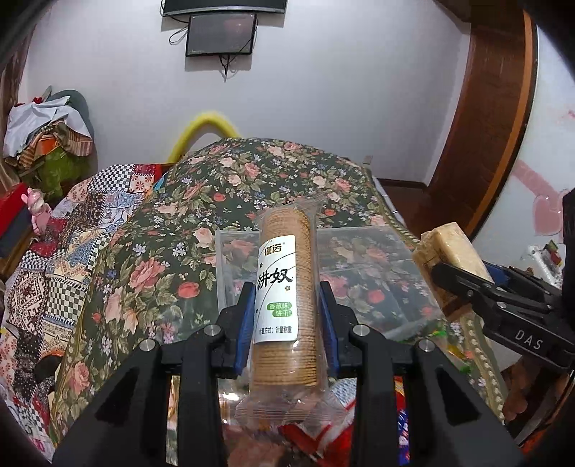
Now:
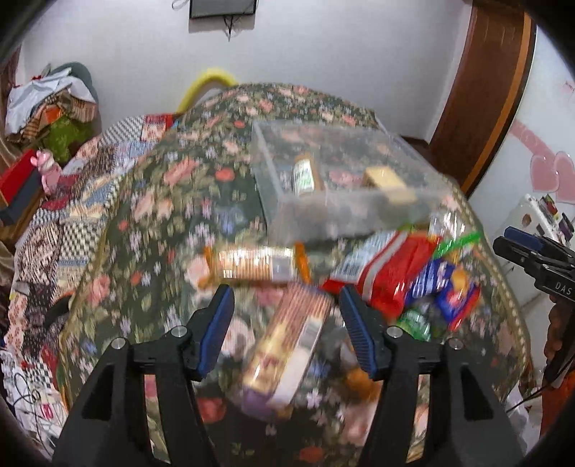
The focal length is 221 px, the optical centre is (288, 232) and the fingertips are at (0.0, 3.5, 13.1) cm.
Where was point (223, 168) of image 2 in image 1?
[187, 280]
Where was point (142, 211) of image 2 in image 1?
[111, 312]
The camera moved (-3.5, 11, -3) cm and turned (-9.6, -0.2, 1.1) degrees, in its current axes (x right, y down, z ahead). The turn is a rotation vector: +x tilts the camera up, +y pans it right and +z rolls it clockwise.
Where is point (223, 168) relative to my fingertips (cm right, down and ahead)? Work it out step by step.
Match in image 1: (187, 280)
Lens distortion: too large to triangulate
Depth ≈ 30.0 cm
Right of the camera ≈ -9.3 cm
Down from the camera ≈ -9.2 cm
From the fingertips = (right, down, depth) - fingertips = (-9.3, -9.2, 30.0) - (0.0, 3.5, 13.1) = (-9.3, -12.7, 16.9) cm
Would closing now pinch that exact spot? no
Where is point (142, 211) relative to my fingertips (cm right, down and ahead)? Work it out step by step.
Match in image 1: (111, 312)
Lens distortion: too large to triangulate
Depth ≈ 26.6 cm
Right of the camera ≈ -21.0 cm
Down from the camera ≈ -3.0 cm
From the fingertips = (right, down, depth) - fingertips = (-21.0, -3.0, 26.6) - (0.0, 3.5, 13.1) = (-21.0, -6.5, 13.5) cm
Would closing now pinch that exact spot? no
